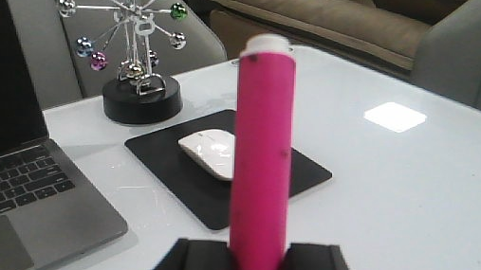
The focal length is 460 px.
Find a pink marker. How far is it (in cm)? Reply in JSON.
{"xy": [268, 64], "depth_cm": 11.2}
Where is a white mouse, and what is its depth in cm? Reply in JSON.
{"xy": [211, 147], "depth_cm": 52.0}
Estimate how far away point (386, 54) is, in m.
1.204
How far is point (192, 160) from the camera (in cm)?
53.9
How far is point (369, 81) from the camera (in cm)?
74.8
